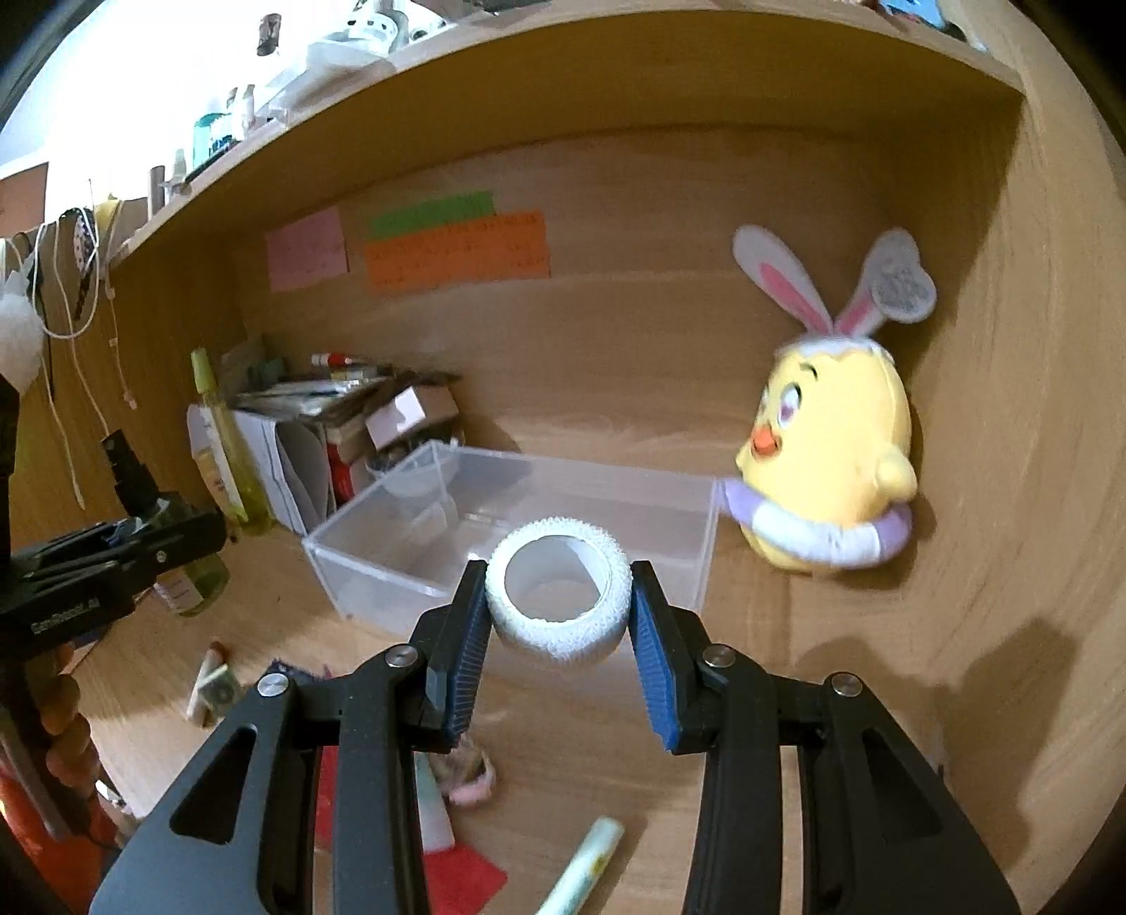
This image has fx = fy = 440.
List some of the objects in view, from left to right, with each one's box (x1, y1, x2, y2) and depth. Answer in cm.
yellow liquid bottle: [191, 348, 273, 535]; 39.1 cm
pink sticky note: [266, 207, 348, 292]; 41.9 cm
clear plastic bin: [303, 443, 718, 708]; 34.7 cm
orange sticky note: [365, 211, 550, 293]; 36.6 cm
small white box: [366, 386, 459, 449]; 39.4 cm
green sticky note: [369, 191, 495, 241]; 35.8 cm
yellow plush toy: [724, 226, 937, 571]; 23.3 cm

